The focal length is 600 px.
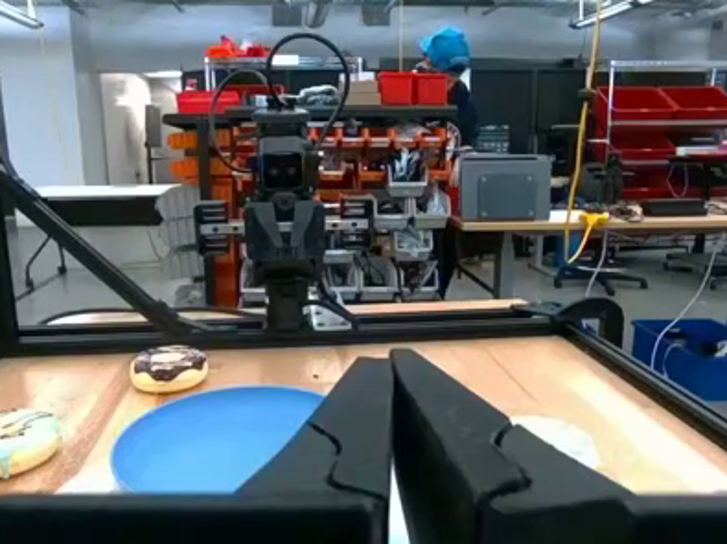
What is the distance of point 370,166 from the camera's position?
224.3cm

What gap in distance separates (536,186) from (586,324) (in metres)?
1.580

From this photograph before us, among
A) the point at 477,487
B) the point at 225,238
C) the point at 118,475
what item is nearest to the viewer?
the point at 477,487

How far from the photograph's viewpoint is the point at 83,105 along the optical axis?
478.1 cm

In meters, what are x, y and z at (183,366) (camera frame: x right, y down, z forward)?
(-0.200, 0.105, 0.647)

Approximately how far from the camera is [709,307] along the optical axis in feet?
11.197

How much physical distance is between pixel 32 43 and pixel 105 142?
954 millimetres

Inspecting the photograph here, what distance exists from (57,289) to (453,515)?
3.783 m

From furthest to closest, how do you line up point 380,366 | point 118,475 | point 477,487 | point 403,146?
point 403,146, point 118,475, point 380,366, point 477,487

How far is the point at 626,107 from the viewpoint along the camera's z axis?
11.846 feet

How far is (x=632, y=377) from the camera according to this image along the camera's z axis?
65.7 cm

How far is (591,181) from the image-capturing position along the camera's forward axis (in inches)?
112.12

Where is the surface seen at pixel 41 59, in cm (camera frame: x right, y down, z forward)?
(-262.5, -173.1, 466.8)

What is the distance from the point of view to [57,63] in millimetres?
4687

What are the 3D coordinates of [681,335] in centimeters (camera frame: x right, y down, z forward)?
(138.7, 27.8, 267.9)

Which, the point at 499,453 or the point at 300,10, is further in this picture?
the point at 300,10

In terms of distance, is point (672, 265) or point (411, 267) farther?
point (672, 265)

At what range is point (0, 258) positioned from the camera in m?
0.686

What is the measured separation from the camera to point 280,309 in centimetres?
76.9

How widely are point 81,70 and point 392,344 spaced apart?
4.957 metres

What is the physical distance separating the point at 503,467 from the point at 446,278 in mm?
2398

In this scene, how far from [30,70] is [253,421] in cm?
521.9
